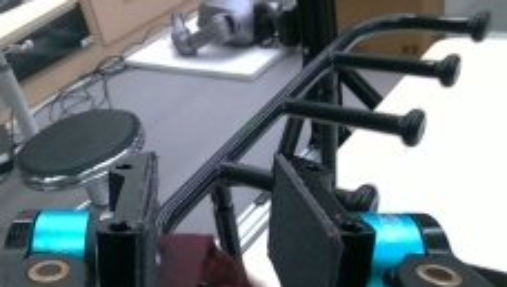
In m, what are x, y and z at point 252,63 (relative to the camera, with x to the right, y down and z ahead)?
(-0.016, -0.362, 2.258)

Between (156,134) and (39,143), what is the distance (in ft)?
2.704

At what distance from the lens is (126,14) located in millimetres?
2767

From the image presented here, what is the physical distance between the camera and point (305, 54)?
4.833 ft

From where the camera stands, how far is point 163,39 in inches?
110.44

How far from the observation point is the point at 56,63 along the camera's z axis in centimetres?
243.1

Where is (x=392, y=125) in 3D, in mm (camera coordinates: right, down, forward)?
(44, -5, 169)

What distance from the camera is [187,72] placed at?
2384mm

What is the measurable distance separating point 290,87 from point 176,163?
155.3 cm

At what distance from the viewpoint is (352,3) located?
2.055 m

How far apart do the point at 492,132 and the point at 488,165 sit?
53mm

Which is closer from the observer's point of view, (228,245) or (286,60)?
(228,245)

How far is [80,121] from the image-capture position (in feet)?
3.892

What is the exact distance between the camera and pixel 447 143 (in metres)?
0.480

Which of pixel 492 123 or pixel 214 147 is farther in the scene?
pixel 214 147

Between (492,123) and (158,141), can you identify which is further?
(158,141)

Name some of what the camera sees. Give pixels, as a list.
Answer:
- cloth [199, 283]

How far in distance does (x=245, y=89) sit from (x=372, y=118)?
1.961m
